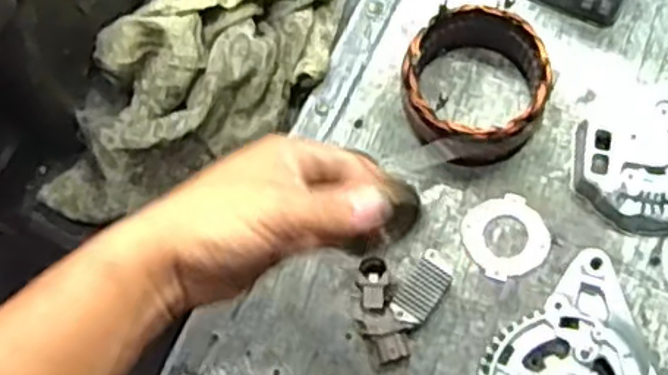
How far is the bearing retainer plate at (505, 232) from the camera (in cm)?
67.0
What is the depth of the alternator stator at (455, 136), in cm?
67.4
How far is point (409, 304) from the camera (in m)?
0.636
